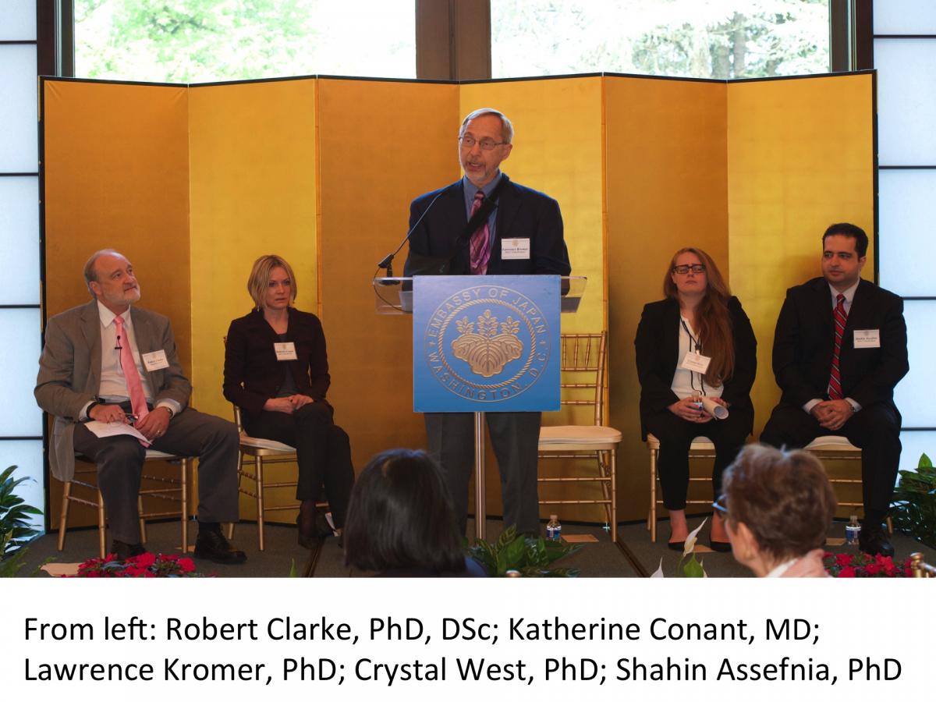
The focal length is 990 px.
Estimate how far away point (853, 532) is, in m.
4.520
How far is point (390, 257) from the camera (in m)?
3.281
